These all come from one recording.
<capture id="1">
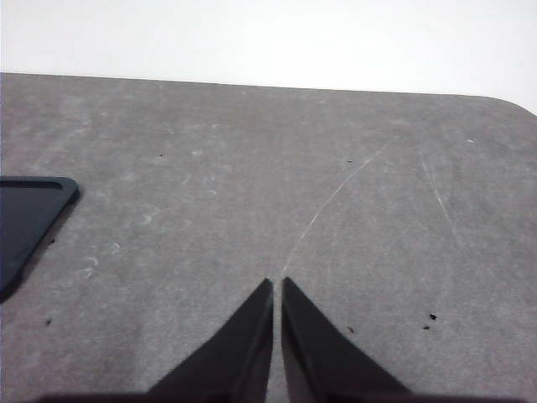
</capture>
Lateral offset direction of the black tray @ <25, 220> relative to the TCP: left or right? Left.
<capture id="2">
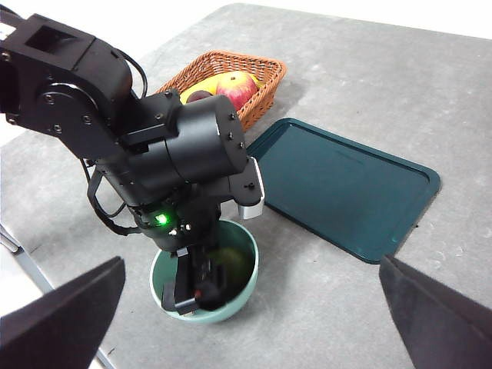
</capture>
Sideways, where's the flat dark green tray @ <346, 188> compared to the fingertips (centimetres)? Right by 12.7 cm.
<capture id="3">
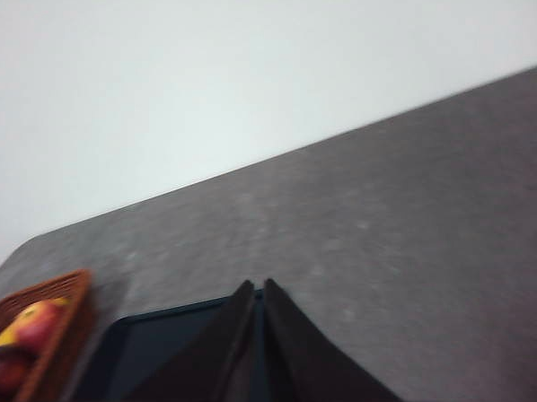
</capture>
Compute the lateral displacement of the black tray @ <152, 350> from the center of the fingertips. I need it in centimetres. Left by 12.8 cm.
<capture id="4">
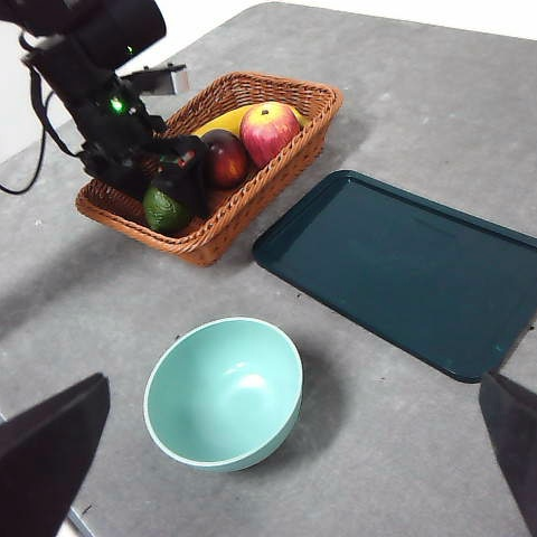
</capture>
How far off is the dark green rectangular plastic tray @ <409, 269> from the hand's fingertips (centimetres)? 37.2 cm.
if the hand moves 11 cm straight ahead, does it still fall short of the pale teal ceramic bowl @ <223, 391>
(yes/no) Yes.
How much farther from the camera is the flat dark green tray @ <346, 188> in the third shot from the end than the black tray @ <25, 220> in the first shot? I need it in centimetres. 14.8 cm.
